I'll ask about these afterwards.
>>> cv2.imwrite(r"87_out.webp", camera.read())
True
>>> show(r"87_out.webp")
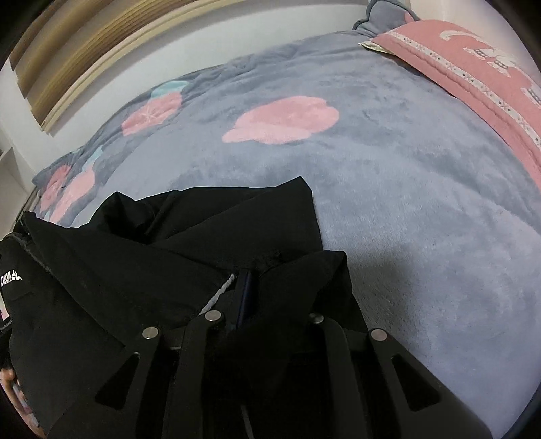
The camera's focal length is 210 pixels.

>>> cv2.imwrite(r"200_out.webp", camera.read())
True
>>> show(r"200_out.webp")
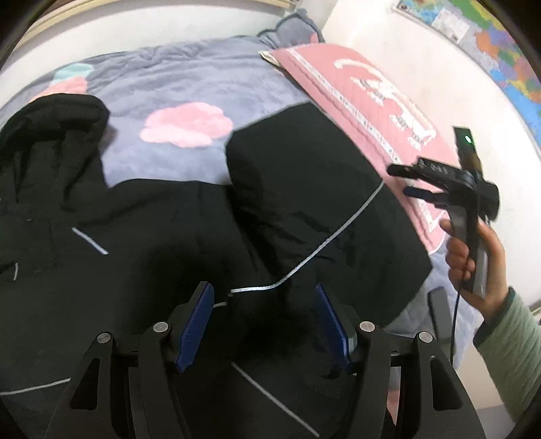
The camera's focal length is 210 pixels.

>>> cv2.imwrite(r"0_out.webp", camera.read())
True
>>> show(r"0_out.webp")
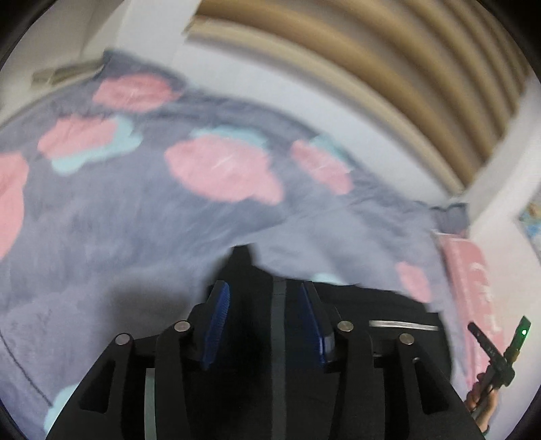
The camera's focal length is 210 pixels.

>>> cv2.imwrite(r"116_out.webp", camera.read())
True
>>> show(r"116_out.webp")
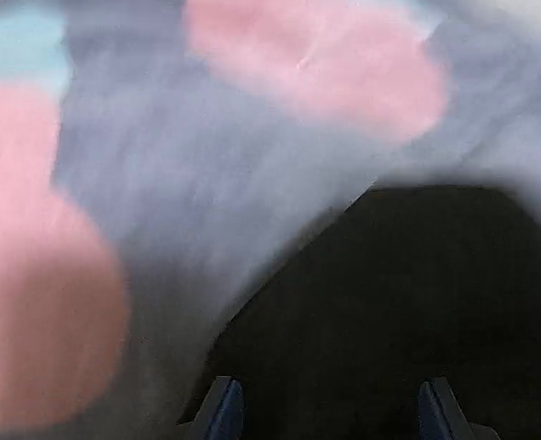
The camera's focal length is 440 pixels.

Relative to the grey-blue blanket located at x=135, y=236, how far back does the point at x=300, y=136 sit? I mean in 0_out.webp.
39.2 cm
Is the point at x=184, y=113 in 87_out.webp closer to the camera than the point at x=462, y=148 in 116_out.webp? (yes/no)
no
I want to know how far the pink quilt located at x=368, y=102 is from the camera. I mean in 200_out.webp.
39.8 cm
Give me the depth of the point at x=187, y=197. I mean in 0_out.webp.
28.8 cm
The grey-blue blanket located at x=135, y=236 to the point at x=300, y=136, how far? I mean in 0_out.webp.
56.1 cm
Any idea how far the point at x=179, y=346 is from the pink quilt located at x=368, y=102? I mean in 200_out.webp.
56.7 cm
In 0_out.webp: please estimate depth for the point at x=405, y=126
56.0 cm
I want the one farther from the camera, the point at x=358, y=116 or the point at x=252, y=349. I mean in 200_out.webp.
the point at x=358, y=116
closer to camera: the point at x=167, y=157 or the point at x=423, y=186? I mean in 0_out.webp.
the point at x=167, y=157
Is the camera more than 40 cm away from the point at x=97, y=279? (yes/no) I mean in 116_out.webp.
no
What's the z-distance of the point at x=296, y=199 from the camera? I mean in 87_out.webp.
16.7 cm
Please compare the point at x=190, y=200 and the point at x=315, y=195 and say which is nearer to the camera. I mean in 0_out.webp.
the point at x=190, y=200
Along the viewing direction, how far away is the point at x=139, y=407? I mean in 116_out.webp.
15.2 cm
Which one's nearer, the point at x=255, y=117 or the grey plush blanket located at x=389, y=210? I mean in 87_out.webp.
the grey plush blanket located at x=389, y=210
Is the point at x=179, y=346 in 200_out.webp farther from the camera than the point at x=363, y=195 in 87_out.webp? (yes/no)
no
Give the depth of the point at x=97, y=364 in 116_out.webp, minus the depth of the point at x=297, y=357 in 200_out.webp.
-2.7 cm
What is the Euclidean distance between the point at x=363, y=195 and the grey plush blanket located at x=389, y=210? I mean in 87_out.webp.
2.5 cm
